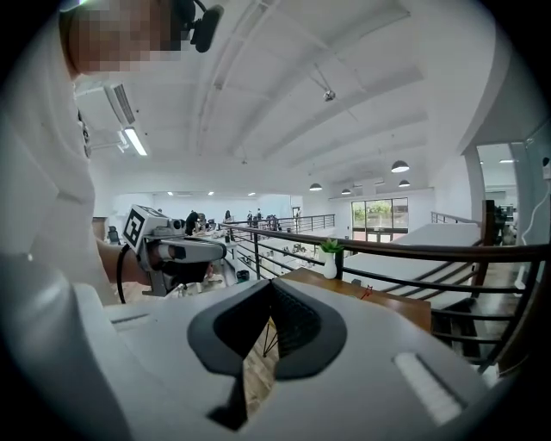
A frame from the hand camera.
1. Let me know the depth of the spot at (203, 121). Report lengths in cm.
247.1 centimeters.
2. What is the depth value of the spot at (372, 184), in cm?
527.2 centimeters.
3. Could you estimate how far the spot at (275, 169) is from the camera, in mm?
5429 millimeters.
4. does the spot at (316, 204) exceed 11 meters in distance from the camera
Nope.
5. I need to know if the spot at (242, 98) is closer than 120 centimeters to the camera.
Nope.
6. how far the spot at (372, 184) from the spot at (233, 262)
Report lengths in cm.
672.3 centimeters.
